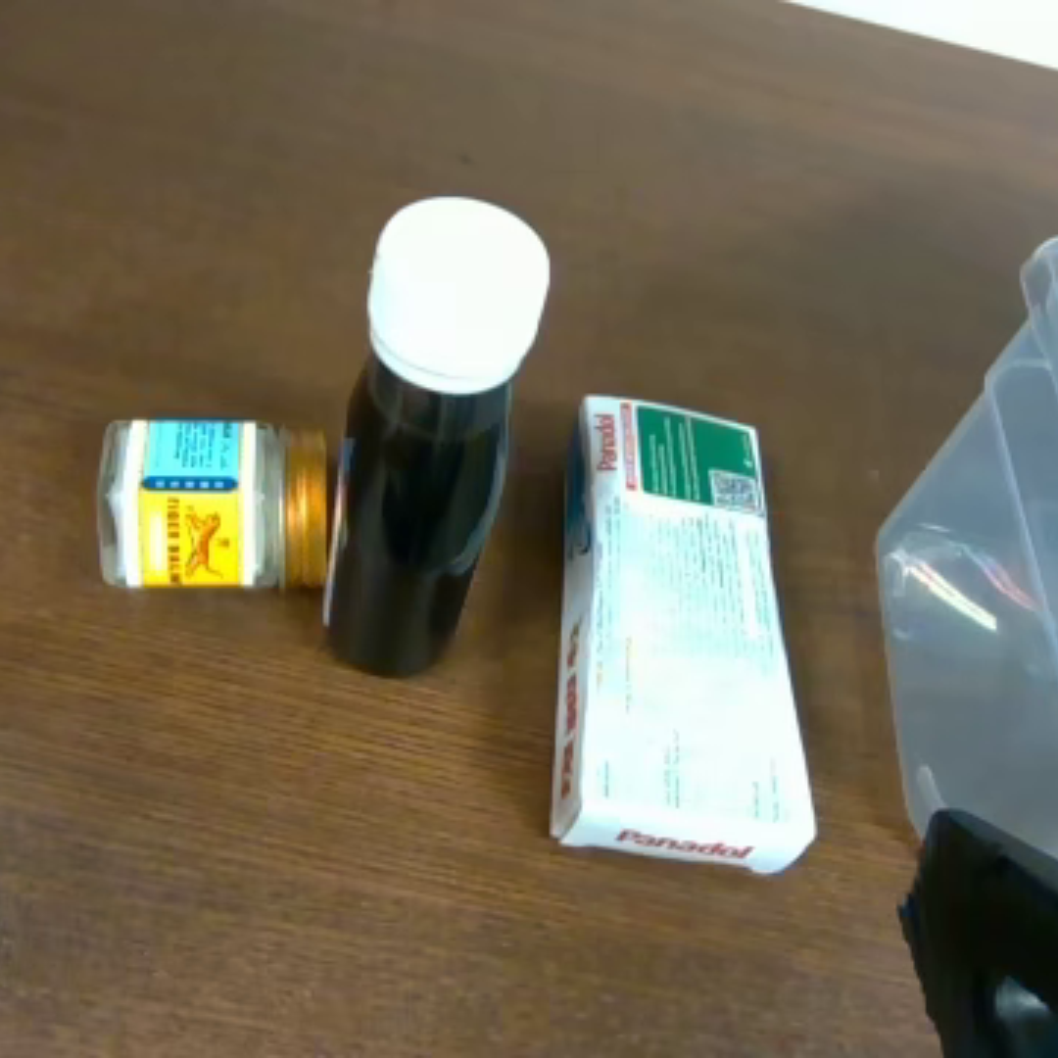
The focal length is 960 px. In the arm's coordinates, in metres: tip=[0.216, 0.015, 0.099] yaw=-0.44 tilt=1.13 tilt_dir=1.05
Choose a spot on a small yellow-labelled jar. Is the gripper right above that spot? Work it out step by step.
Small yellow-labelled jar: pixel (210, 483)
Spot straight below the gripper: below the image
Error right in the image ≈ -0.043 m
Error up in the image ≈ 0.106 m
Image right, in the arm's axes = (cos(yaw), sin(yaw)) = (cos(-0.44), sin(-0.44)) = (0.905, -0.426)
Image up, in the arm's axes = (-sin(yaw), cos(yaw)) = (0.426, 0.905)
Move = error right × image right + error up × image up = -0.043 × (0.905, -0.426) + 0.106 × (0.426, 0.905) = (0.006, 0.114) m
Goal = tip + move = (0.216, 0.015) + (0.006, 0.114) = (0.222, 0.129) m
Distance to move = √(0.006² + 0.114²) = 0.114 m
Lined up (within 0.02 m)? 0.114 ≥ 0.02, so no
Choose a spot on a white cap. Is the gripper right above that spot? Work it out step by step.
White cap: pixel (459, 274)
Spot straight below the gripper: below the image
Error right in the image ≈ 0.000 m
Error up in the image ≈ 0.101 m
Image right, in the arm's axes = (cos(yaw), sin(yaw)) = (cos(-0.44), sin(-0.44)) = (0.905, -0.426)
Image up, in the arm's axes = (-sin(yaw), cos(yaw)) = (0.426, 0.905)
Move = error right × image right + error up × image up = 0.000 × (0.905, -0.426) + 0.101 × (0.426, 0.905) = (0.043, 0.091) m
Goal = tip + move = (0.216, 0.015) + (0.043, 0.091) = (0.259, 0.106) m
Distance to move = √(0.043² + 0.091²) = 0.101 m
Lined up (within 0.02 m)? 0.101 ≥ 0.02, so no
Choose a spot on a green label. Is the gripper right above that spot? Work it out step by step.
Green label: pixel (700, 468)
Spot straight below the gripper: below the image
Error right in the image ≈ 0.080 m
Error up in the image ≈ 0.139 m
Image right, in the arm's axes = (cos(yaw), sin(yaw)) = (cos(-0.44), sin(-0.44)) = (0.905, -0.426)
Image up, in the arm's axes = (-sin(yaw), cos(yaw)) = (0.426, 0.905)
Move = error right × image right + error up × image up = 0.080 × (0.905, -0.426) + 0.139 × (0.426, 0.905) = (0.132, 0.092) m
Goal = tip + move = (0.216, 0.015) + (0.132, 0.092) = (0.348, 0.107) m
Distance to move = √(0.132² + 0.092²) = 0.161 m
Lined up (within 0.02 m)? 0.161 ≥ 0.02, so no
